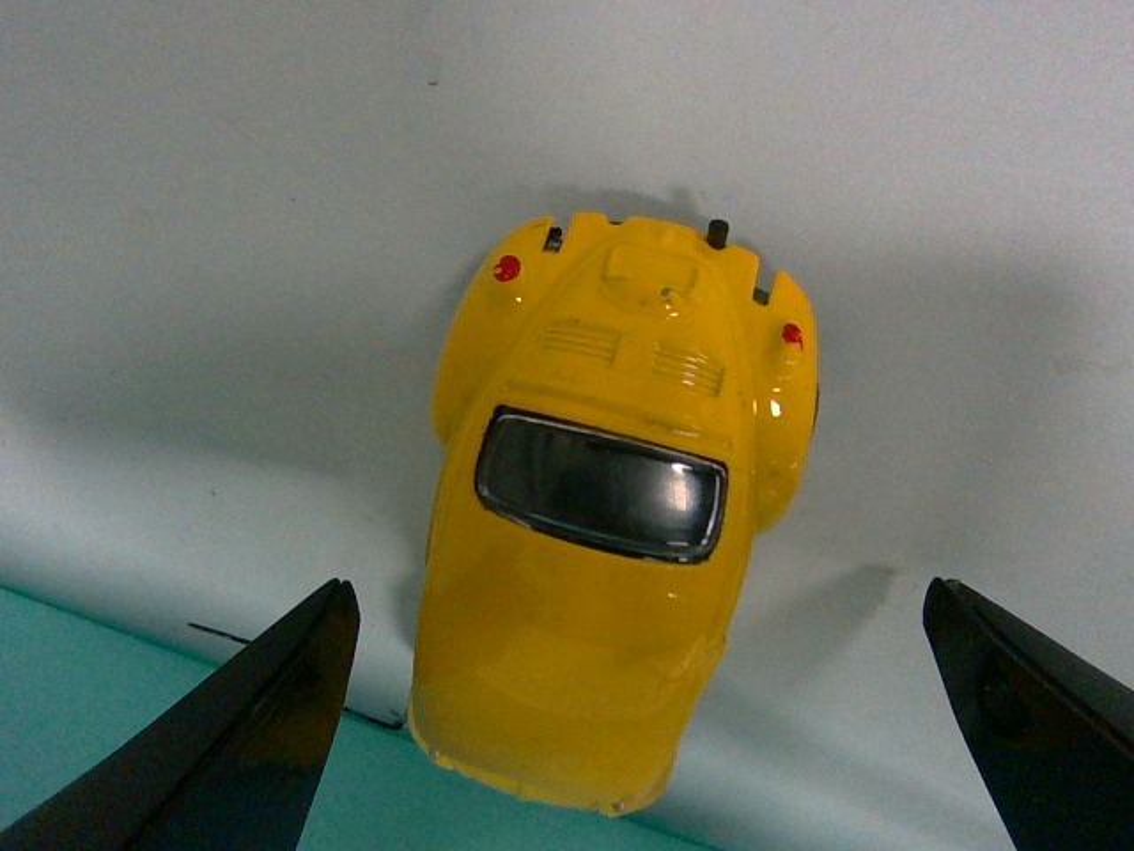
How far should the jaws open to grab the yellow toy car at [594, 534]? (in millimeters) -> I'd estimate 35 millimeters.
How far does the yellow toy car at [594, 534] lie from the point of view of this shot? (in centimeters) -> Looks like 7.5 centimeters.
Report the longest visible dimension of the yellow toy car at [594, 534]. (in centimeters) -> around 7.4 centimeters
